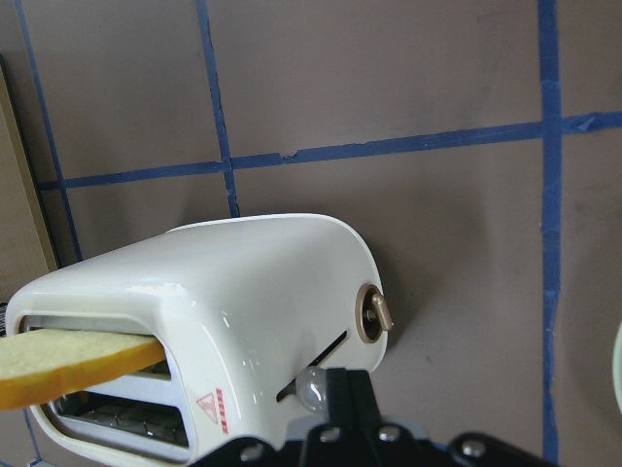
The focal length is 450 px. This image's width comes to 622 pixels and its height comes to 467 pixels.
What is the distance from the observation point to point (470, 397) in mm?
331

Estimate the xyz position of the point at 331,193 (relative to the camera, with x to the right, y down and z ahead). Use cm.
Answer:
(1.2, -2.9, 34.3)

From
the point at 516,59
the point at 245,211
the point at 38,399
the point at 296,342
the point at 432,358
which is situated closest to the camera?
the point at 38,399

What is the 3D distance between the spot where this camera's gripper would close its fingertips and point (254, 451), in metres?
0.063

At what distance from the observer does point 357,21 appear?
11.80 inches

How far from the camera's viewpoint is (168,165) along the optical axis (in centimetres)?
41.8

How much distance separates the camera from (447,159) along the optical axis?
0.967 feet

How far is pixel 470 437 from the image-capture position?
107mm

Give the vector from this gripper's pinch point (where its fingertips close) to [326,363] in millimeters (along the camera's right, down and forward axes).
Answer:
(-6, 15, 94)

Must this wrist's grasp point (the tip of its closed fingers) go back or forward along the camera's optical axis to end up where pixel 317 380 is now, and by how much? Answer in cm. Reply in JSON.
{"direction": "forward", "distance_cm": 5.4}

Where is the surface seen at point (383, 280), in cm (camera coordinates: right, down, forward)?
(5.1, 3.8, 34.0)

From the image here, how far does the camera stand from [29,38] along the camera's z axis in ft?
1.527

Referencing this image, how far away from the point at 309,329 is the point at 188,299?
0.224 feet

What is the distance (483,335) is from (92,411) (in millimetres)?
276

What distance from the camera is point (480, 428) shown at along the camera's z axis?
0.333 metres

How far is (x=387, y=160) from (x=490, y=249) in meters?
0.092

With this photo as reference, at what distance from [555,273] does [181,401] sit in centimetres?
23.4

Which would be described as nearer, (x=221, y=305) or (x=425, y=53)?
(x=221, y=305)

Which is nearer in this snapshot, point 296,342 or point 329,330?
point 296,342

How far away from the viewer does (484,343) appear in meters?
0.315

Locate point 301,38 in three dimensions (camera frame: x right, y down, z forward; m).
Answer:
(-0.011, -0.138, 0.322)

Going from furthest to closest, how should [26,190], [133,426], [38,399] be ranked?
[26,190]
[133,426]
[38,399]

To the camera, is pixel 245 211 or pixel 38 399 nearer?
pixel 38 399

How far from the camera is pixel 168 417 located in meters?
0.275

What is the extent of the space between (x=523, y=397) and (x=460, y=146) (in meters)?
0.179

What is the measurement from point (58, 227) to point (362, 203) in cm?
38.9

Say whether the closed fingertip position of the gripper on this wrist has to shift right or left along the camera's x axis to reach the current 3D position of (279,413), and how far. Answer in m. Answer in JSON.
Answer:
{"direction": "left", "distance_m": 0.029}
